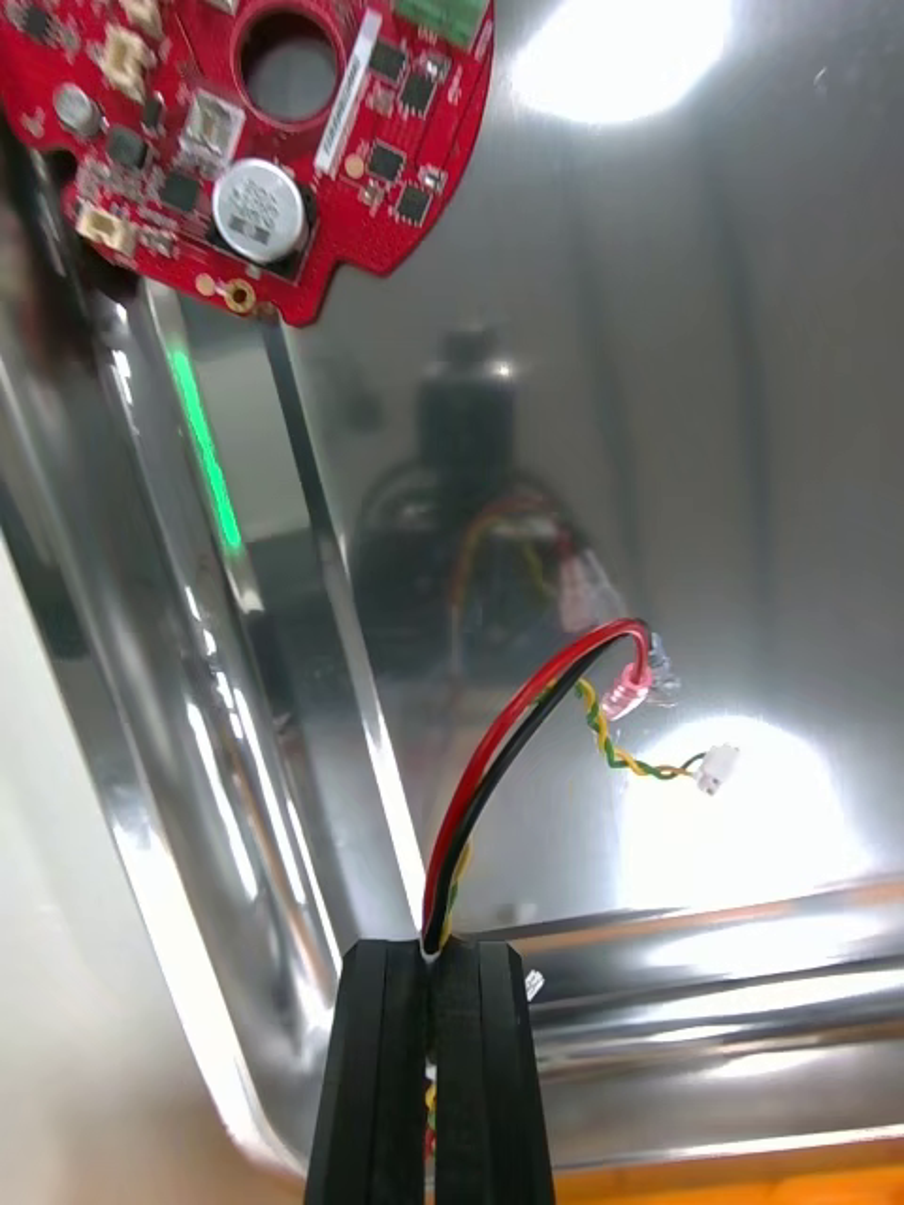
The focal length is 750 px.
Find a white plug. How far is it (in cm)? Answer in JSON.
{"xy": [716, 767], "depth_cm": 17.7}
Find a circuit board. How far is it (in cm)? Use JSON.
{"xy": [164, 136], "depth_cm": 13.8}
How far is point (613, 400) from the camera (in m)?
0.157
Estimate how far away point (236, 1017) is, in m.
0.177
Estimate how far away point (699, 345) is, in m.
0.153
